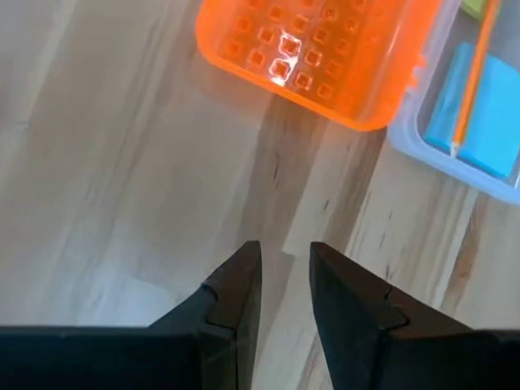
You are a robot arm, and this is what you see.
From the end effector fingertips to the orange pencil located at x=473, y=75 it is 22.3cm.
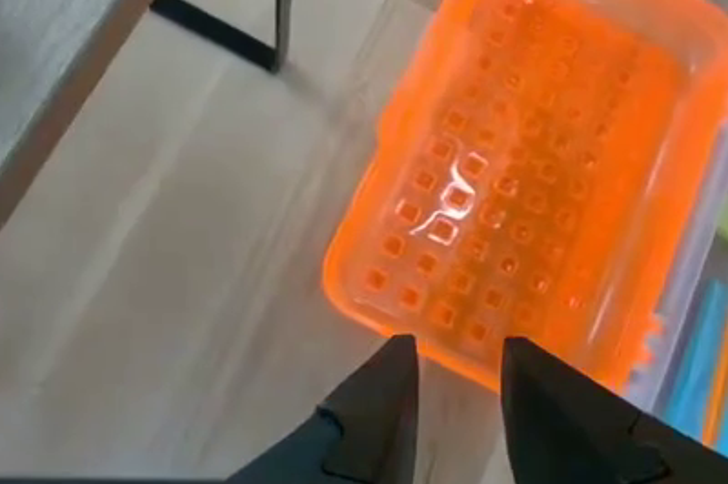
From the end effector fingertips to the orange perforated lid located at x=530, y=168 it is 19.3cm.
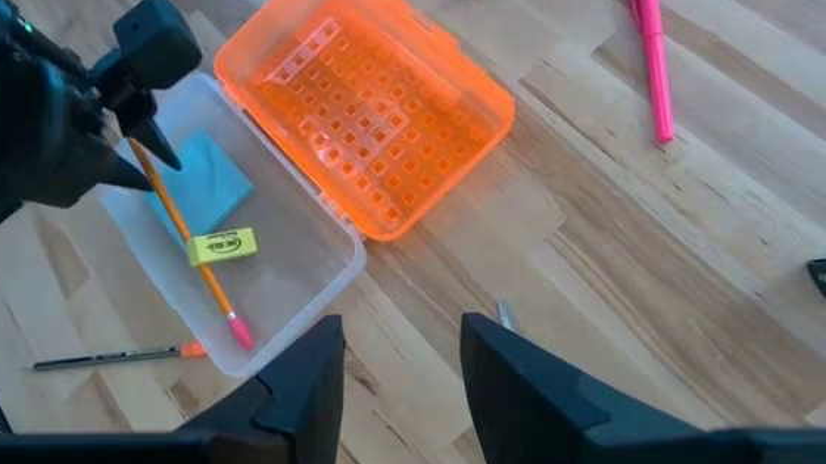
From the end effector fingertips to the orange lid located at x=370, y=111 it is 29.3cm.
